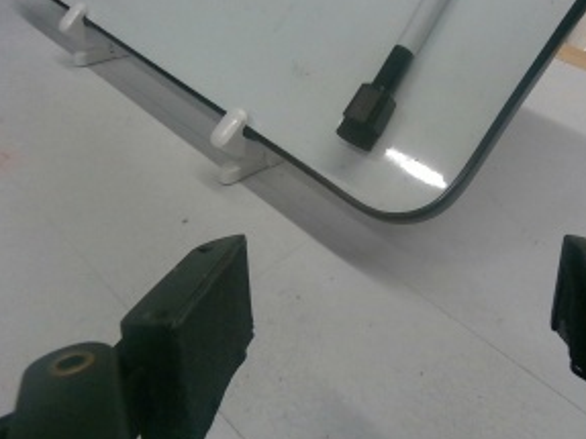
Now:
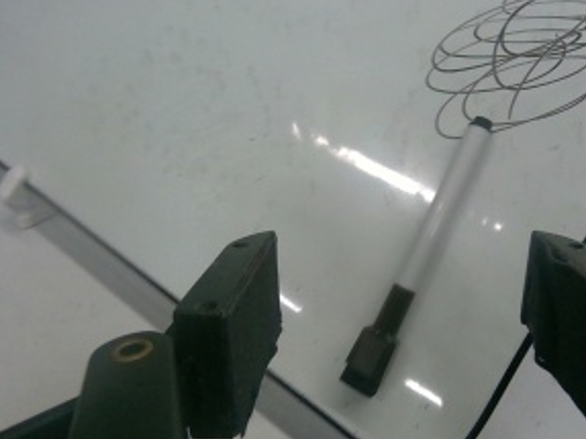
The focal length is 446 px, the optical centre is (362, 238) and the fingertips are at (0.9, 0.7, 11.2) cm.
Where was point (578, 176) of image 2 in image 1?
out of view
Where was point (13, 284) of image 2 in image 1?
[65, 100]
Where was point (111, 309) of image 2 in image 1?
[144, 122]
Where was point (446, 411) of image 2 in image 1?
[434, 164]
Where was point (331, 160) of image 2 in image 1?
out of view
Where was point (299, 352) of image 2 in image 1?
[304, 126]
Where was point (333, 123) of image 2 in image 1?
out of view
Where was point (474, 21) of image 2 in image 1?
out of view
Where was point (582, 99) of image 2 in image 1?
out of view
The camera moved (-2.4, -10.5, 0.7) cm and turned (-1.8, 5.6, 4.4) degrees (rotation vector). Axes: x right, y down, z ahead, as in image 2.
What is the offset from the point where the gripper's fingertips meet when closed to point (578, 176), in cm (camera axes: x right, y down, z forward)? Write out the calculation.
Match in image 1: out of view, so can't triangulate
Estimated depth ~ 17.2 cm
Right of the camera = (x - centre x) * depth / focal length = (578 - 362) * 17.2 / 446 = 8.3 cm
Down from the camera = (y - centre y) * depth / focal length = (176 - 238) * 17.2 / 446 = -2.4 cm
From the fingertips = (right, down, depth) - fingertips = (8.3, -2.4, 17.2) - (0.9, 0.7, 11.2) = (7.4, -3.1, 6.0) cm
Between the fingers? no
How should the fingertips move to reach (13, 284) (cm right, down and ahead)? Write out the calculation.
Match in image 1: (65, 100)
Lens distortion: small
Corrected for the turn = (65, 100) rotated by (1.8, -5.6, -4.4) degrees = (-18, 100)
Disparity in y = 100 - 284 = -184 px
Pixels from centre = 100 - 238 = -138 px
Depth = (focal length * move down - pixels from centre * move ahead) / disparity = (446 * (-10.5) - (-138) * 0.7) / (-184) = (-4683 - (-96.6)) / (-184) = -4586.4 / (-184) = 24.9 cm
Right of the camera ~ -19.8 cm
Down from the camera ~ 2.6 cm
From the fingertips = (right, down, depth) - fingertips = (-19.8, 2.6, 24.9) - (0.9, 0.7, 11.2) = (-20.7, 1.9, 13.7) cm
Between the fingers? no
